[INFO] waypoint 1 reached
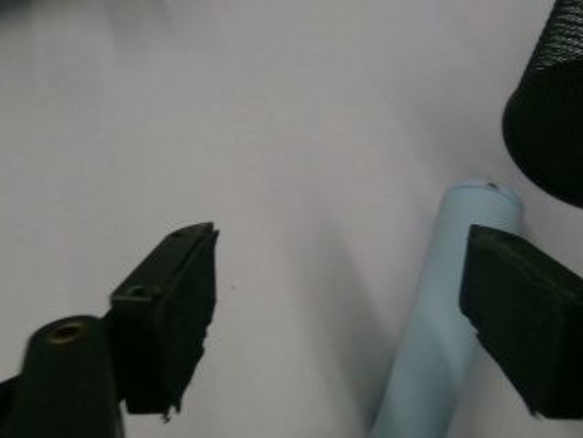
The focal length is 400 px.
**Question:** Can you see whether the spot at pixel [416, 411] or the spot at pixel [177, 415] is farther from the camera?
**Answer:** spot at pixel [177, 415]

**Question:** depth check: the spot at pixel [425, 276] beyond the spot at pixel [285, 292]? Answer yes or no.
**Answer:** No

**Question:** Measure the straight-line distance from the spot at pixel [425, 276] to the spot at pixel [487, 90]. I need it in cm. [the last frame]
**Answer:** 11.4

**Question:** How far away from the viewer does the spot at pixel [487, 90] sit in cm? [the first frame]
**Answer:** 19.6

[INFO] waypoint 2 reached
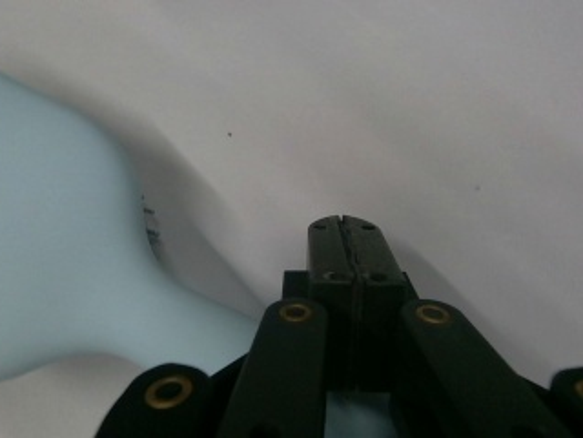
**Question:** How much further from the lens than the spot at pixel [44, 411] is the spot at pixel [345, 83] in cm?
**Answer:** 2.5

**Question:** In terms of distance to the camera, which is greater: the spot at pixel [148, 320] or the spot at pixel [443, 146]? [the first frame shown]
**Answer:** spot at pixel [443, 146]

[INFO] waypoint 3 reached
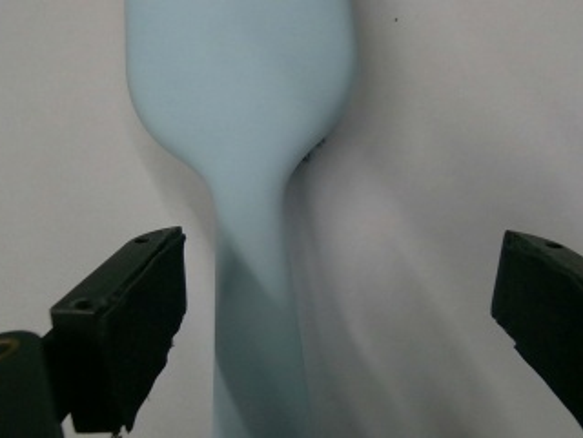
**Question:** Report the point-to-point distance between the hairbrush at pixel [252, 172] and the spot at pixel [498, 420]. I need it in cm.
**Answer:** 10.5

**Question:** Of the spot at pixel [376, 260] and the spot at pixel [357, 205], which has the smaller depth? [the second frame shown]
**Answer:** spot at pixel [376, 260]

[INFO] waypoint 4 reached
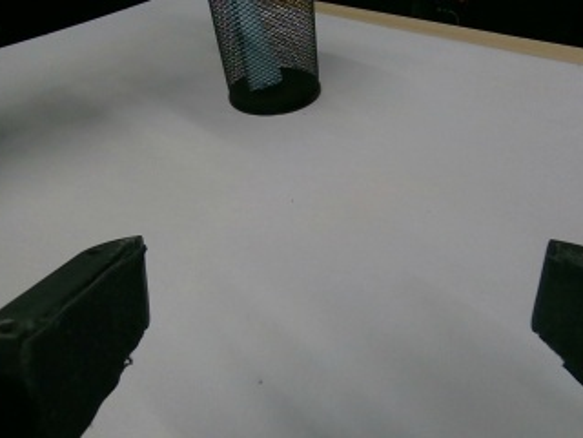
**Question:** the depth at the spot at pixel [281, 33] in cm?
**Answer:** 29.4

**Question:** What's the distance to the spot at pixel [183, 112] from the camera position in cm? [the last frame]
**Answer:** 35.2

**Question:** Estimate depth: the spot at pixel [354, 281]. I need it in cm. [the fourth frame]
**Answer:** 20.0

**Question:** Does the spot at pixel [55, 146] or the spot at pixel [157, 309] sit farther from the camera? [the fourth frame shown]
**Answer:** spot at pixel [55, 146]

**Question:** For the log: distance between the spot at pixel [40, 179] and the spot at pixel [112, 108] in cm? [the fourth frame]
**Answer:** 10.6

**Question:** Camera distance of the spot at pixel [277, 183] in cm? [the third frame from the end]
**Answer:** 12.9

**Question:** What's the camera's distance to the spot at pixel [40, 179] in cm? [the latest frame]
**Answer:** 30.2

